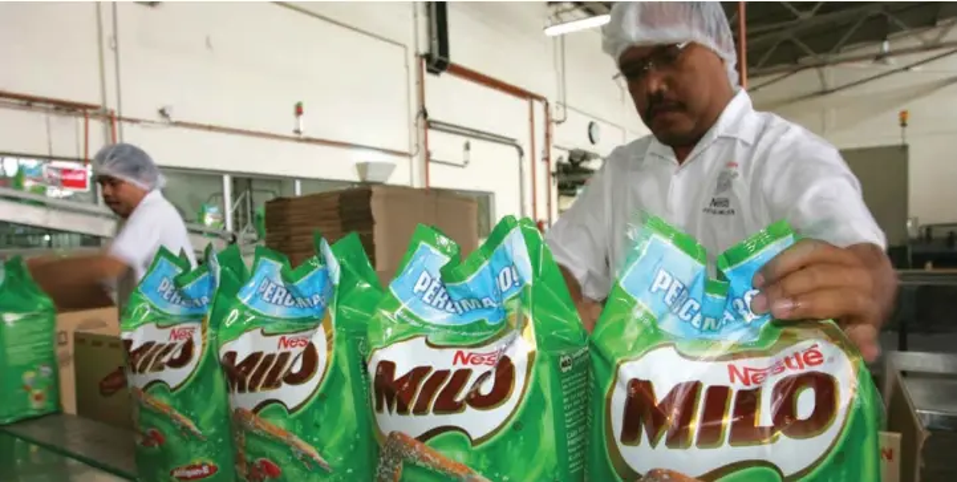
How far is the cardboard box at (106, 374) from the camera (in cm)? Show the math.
Edge pixels: (100, 332), (105, 423)
True span ≈ 16.9 cm
Apparent span = √((105 − 100)² + (423 − 332)²) = 91 px
Focal length ≈ 620 px
Depth = focal length × true span / apparent span = 620 × 16.9 / 91 = 115.1 cm
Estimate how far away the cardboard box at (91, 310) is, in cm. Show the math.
Edge pixels: (35, 256), (72, 413)
True span ≈ 35.3 cm
Apparent span = √((72 − 35)² + (413 − 256)²) = 161 px
Depth = focal length × true span / apparent span = 620 × 35.3 / 161 = 135.9 cm
